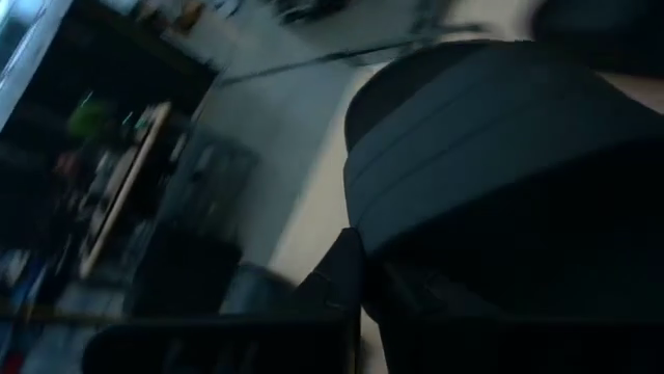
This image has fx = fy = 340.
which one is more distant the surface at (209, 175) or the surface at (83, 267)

surface at (209, 175)

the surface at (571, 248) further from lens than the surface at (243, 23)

no

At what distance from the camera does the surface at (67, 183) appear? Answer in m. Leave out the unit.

2.77

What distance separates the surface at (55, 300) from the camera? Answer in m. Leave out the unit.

2.43

